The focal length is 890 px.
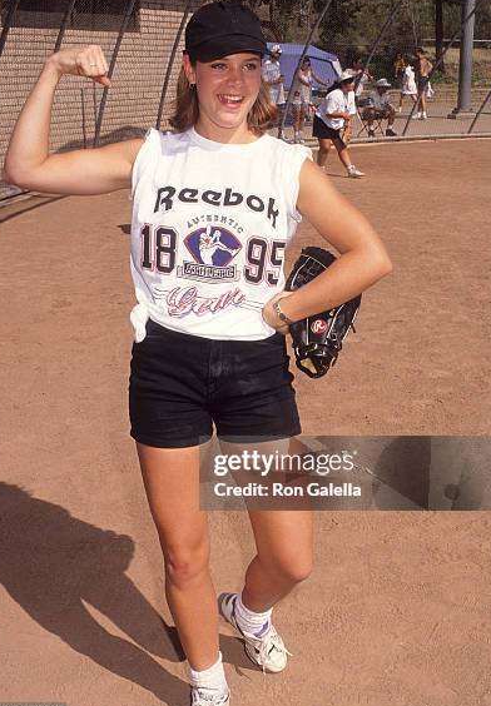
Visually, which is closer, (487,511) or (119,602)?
(119,602)

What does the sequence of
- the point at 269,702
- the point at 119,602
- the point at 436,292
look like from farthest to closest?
the point at 436,292 > the point at 119,602 > the point at 269,702

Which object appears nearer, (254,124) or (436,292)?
(254,124)

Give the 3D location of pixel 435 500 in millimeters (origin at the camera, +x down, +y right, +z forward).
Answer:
(746, 962, 4521)

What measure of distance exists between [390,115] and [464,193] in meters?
8.78

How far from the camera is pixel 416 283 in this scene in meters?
8.40

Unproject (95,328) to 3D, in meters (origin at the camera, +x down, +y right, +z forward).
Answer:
(-0.19, -1.19, 7.05)

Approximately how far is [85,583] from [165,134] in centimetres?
200

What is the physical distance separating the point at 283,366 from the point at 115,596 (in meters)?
1.52

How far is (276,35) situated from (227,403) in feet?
125

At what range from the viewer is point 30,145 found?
2603 mm

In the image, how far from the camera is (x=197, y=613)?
9.07 feet

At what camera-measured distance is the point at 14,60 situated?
49.1 ft

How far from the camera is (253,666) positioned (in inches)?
128

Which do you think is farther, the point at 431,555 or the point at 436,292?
the point at 436,292

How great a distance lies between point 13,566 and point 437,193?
1093 cm

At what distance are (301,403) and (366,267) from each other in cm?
318

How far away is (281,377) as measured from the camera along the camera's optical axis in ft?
8.77

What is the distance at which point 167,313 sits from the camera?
2562 mm

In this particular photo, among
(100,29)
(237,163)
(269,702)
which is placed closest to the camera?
(237,163)

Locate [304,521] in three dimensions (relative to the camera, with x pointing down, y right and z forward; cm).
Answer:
(52, 18, 277)

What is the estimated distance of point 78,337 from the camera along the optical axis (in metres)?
6.85

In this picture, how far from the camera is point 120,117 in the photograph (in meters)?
18.2
